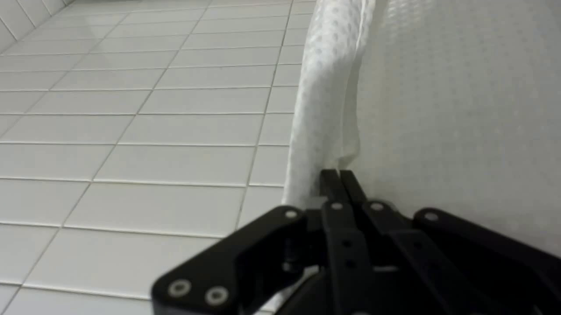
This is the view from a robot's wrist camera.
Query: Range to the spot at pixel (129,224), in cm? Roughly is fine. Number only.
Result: 41
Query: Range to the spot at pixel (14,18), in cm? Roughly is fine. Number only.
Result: 87
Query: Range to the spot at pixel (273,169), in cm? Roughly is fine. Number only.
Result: 45
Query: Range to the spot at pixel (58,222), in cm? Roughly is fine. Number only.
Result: 43
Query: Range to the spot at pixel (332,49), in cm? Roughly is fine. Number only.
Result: 17
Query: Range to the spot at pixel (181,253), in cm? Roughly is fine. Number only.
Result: 37
